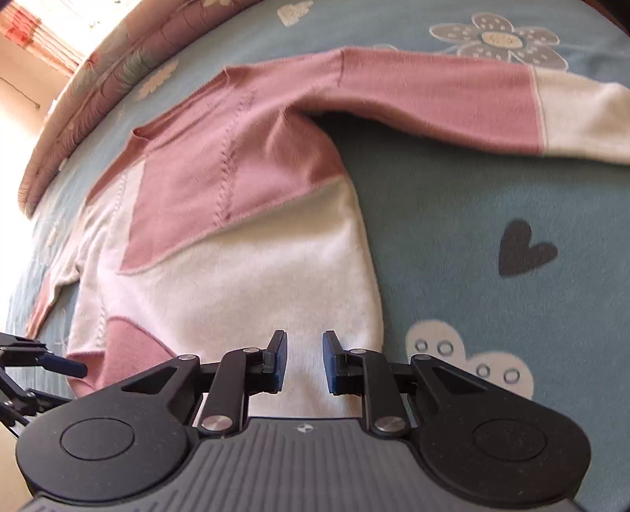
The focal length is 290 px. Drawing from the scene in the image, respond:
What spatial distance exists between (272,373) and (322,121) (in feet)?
0.704

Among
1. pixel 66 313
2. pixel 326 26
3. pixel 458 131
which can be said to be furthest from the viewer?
pixel 66 313

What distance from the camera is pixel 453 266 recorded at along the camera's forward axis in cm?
15.5

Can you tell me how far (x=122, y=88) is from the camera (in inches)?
25.04

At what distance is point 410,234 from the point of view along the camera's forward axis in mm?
171

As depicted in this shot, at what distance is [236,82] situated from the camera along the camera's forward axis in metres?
0.318

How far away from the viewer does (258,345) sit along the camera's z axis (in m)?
0.188

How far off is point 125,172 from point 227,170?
0.260 meters

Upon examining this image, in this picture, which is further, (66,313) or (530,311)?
(66,313)

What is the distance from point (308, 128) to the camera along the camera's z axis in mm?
195

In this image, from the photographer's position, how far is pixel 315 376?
0.545 feet

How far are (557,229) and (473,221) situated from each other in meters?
0.058

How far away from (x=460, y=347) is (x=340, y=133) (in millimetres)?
181

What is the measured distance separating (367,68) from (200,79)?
1.079ft

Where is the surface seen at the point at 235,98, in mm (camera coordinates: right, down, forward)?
(-86, -210, 306)

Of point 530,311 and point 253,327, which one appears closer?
point 530,311

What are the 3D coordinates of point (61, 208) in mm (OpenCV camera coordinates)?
(-646, -165, 561)

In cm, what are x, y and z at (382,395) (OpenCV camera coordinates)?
(1.9, 3.2, 6.8)

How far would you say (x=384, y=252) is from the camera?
17.5 centimetres

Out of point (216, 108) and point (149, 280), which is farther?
point (216, 108)

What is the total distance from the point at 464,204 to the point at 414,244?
4.2 centimetres

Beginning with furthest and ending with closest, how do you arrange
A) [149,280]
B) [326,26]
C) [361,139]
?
[326,26] > [149,280] > [361,139]

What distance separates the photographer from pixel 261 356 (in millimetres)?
100
